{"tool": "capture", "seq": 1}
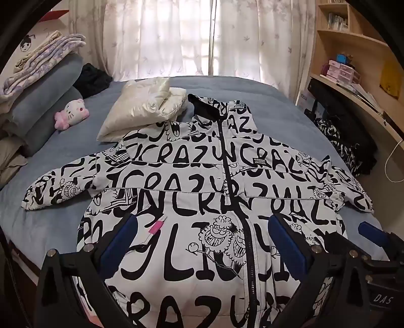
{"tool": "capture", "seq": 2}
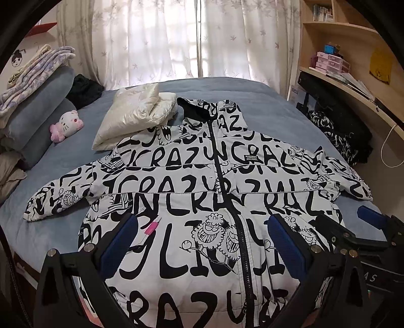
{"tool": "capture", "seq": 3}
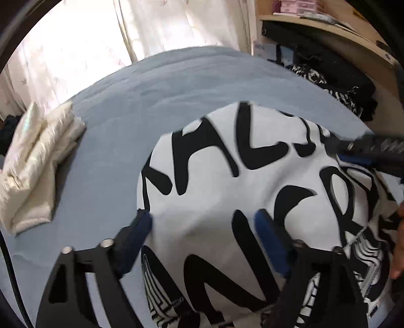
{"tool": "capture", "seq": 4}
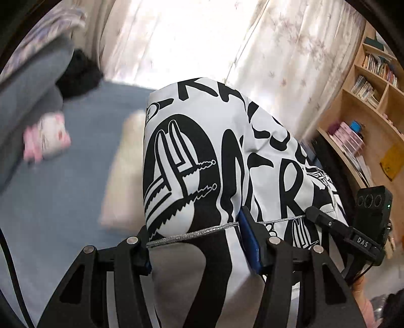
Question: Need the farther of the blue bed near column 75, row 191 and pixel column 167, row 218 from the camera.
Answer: the blue bed near column 75, row 191

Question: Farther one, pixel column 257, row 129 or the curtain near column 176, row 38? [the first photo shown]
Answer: the curtain near column 176, row 38

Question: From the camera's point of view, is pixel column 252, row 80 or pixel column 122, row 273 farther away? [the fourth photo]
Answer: pixel column 252, row 80

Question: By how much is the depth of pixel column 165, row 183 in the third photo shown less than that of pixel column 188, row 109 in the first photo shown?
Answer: 21.5 inches

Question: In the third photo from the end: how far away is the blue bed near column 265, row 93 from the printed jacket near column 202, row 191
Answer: about 35.7 inches

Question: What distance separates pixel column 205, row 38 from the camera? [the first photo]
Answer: about 38.0 inches

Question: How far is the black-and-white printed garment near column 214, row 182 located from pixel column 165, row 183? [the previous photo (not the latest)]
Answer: about 1.7 inches

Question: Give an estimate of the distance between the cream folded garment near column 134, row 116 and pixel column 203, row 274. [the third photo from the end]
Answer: about 18.5 inches

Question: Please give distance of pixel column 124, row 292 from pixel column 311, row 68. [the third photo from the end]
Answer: about 59.9 inches

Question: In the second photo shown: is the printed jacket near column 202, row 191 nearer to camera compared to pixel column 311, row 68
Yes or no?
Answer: yes

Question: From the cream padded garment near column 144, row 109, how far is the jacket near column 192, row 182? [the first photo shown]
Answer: about 10.9 inches

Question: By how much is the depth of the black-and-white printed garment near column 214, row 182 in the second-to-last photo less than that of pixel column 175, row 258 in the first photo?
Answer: 3.8 inches

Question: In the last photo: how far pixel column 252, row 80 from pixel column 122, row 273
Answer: about 47.9 inches

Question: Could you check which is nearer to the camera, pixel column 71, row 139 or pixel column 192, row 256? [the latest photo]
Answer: pixel column 192, row 256

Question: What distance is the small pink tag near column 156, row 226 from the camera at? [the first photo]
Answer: about 10.9 inches

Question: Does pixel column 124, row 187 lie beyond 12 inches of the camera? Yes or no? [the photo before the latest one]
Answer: no

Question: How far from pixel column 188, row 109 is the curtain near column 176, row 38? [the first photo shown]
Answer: about 35.7 inches

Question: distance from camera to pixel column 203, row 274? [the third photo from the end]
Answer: about 7.9 inches

